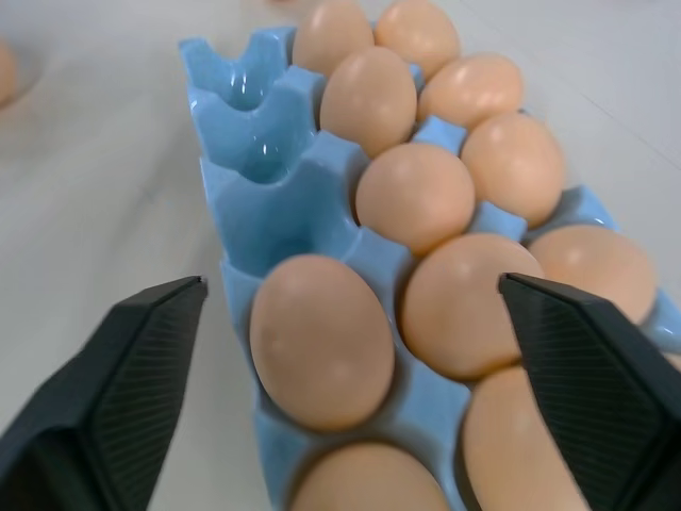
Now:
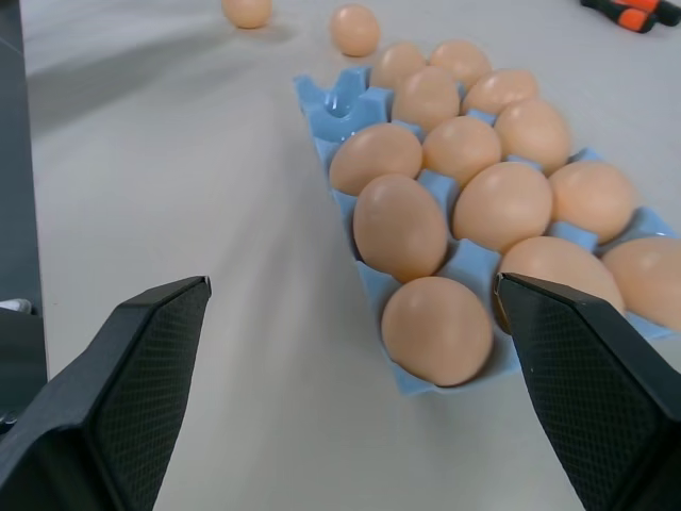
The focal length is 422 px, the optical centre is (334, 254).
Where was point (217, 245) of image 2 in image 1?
[57, 324]
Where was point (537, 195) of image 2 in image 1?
hidden
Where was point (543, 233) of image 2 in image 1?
hidden
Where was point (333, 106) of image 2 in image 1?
[242, 86]
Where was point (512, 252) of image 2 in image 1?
[487, 393]
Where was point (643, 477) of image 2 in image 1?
on the gripper
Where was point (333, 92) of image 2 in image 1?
[241, 63]
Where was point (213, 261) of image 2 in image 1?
[48, 355]
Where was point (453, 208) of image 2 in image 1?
[403, 291]
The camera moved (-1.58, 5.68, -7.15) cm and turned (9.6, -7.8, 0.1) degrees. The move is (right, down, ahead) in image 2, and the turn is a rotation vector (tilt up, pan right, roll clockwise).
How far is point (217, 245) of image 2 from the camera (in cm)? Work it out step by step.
In image 1: (57, 324)
Lens distortion: small
With the camera's turn undone = (57, 324) rotated by (-9.6, 7.8, -0.1) degrees = (124, 392)
Disparity in y = 392 - 245 = 147 px
Pixels from centre = 392 - 254 = 138 px
Depth = (focal length * move down - pixels from centre * move ahead) / disparity = (422 * 5.68 - 138 * (-7.15)) / 147 = (2396.96 - (-986.7)) / 147 = 3383.66 / 147 = 23.0 cm
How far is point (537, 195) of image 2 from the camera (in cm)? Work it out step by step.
In image 1: hidden, so can't triangulate
Depth by eye: about 18.1 cm
